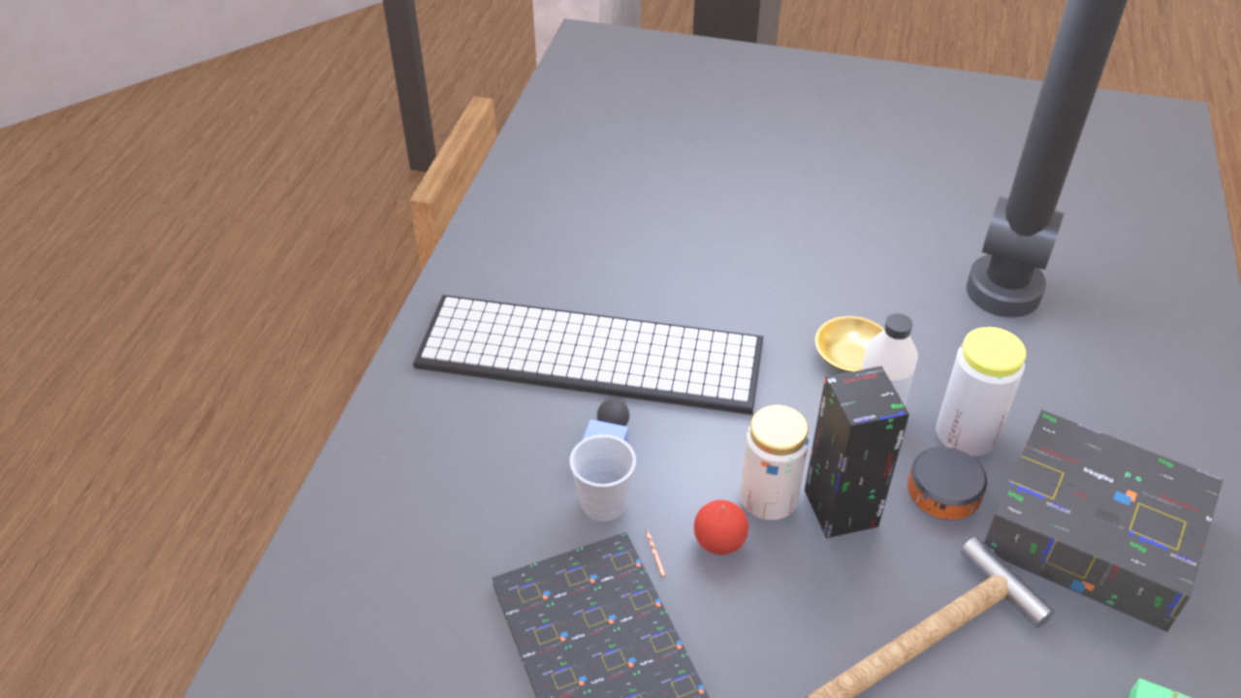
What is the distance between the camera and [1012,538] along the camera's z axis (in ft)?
4.049

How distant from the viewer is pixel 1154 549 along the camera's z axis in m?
1.193

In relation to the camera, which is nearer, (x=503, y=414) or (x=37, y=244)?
(x=503, y=414)

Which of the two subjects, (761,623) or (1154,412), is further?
(1154,412)

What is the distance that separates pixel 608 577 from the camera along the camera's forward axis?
1.234m

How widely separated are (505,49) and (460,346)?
2.216 meters

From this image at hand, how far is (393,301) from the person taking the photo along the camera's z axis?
2712mm

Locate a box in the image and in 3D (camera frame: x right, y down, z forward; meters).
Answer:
(1105,520), at (0.515, 0.182, 1.219)

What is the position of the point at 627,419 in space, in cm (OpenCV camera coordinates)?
(0.9, 8.4, 137.8)

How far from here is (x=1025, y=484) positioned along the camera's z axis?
1.252 metres

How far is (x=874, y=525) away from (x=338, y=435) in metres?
0.641

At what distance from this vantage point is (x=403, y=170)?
3069 mm

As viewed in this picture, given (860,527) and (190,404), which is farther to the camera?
(190,404)

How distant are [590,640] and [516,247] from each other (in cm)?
64.6

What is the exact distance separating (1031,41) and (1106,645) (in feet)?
9.028

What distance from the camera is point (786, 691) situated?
1156mm

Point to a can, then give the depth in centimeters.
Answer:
(946, 483), 129.6 centimeters

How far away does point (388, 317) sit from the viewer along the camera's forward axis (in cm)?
267.3

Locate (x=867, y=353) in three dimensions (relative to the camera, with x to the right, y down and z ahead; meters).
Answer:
(0.286, 0.005, 1.332)
